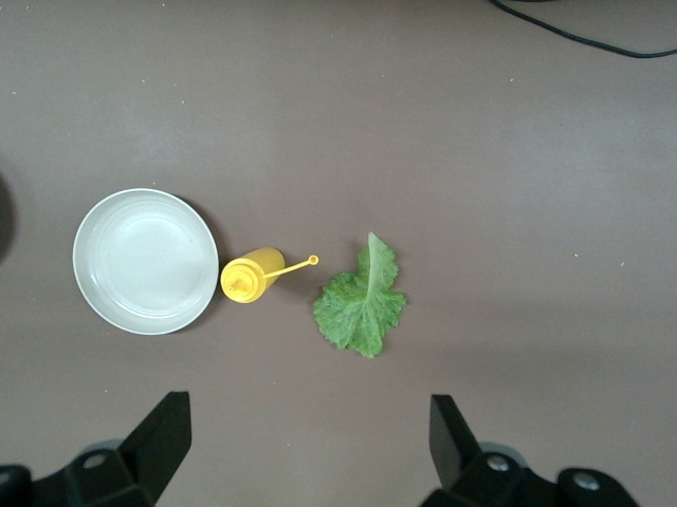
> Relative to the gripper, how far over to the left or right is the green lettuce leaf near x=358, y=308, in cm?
3.7cm right.
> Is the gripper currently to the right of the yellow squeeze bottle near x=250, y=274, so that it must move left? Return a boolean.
True
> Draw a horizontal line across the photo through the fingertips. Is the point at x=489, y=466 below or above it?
Below.
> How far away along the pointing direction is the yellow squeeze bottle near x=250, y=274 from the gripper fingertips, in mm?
About 253mm.
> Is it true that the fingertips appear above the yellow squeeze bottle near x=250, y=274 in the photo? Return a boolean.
False.
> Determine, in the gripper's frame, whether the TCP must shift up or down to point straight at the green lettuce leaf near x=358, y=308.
Down.
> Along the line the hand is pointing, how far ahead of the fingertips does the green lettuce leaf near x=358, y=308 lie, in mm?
About 376mm.
